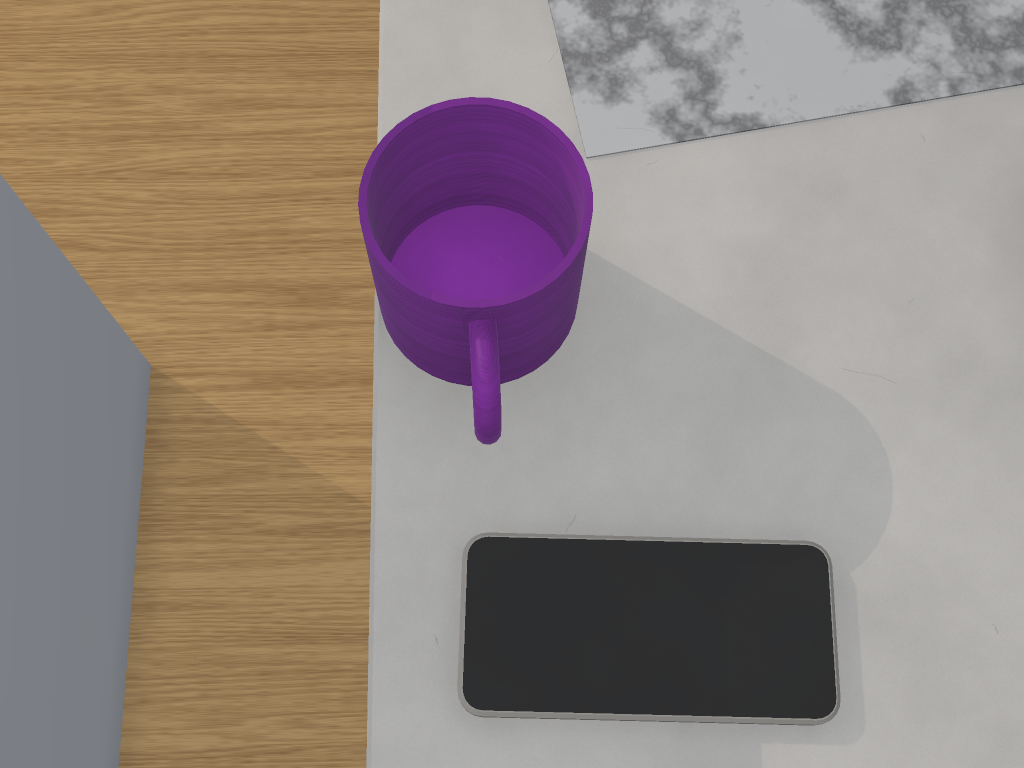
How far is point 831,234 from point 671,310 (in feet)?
0.257

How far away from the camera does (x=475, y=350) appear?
1.388ft

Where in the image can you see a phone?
[648,629]

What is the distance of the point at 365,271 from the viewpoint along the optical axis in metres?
1.510

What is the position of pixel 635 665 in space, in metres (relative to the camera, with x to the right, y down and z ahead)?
(0.046, 0.105, 0.452)

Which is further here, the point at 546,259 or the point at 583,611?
the point at 546,259

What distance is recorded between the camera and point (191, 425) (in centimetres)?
144.2

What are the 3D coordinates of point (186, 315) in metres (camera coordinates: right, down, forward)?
(-0.398, -0.084, 1.488)

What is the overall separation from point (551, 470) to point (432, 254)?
10.4cm

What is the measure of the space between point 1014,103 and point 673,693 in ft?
0.999

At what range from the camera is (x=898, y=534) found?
0.478 m

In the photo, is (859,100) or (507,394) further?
(859,100)

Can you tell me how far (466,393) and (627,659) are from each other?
0.405ft

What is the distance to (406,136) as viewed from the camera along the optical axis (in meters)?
0.445

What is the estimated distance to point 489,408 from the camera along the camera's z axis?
424 mm

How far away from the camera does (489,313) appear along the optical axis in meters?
0.423

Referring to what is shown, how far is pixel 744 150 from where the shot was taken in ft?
1.747

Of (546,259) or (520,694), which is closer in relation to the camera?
(520,694)
